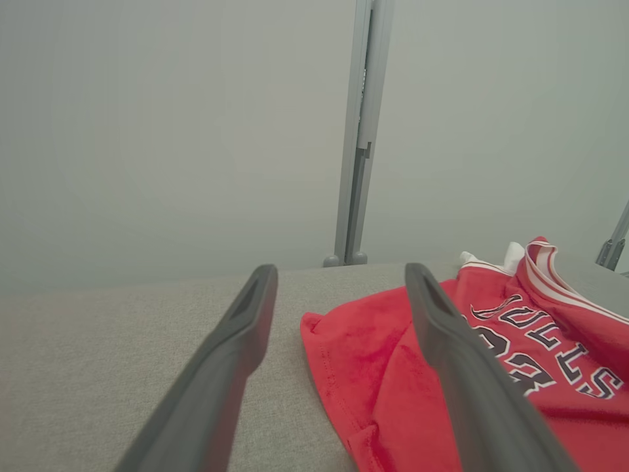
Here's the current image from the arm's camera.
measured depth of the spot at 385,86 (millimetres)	638
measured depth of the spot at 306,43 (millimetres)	566
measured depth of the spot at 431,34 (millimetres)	612
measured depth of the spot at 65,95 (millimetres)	510
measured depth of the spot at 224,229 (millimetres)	670
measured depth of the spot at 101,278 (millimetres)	643
